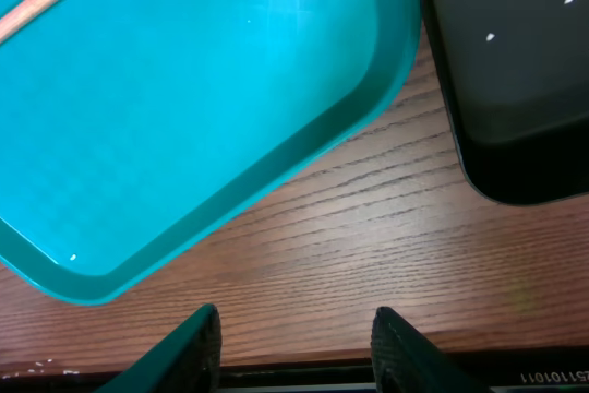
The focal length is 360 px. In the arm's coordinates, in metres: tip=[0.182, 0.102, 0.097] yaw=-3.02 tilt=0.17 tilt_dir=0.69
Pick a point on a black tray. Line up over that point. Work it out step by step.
Black tray: at (549, 98)
Where the gripper would land: (325, 160)
Offset right in the image ≈ 0.096 m
Offset up in the image ≈ 0.039 m
Image right, in the arm's axes = (cos(yaw), sin(yaw)) = (cos(-3.02), sin(-3.02)) = (-0.993, -0.121)
Image up, in the arm's axes = (-sin(yaw), cos(yaw)) = (0.121, -0.993)
Move = offset right * image right + offset up * image up = 0.096 * (-0.993, -0.121) + 0.039 * (0.121, -0.993) = (-0.091, -0.050) m
Goal = tip + move = (0.182, 0.102) + (-0.091, -0.050) = (0.091, 0.052) m
Length of the move = sqrt((-0.091)^2 + (-0.050)^2) = 0.104 m
Lined up before the move (within 0.02 m)? 0.104 >= 0.02, so no
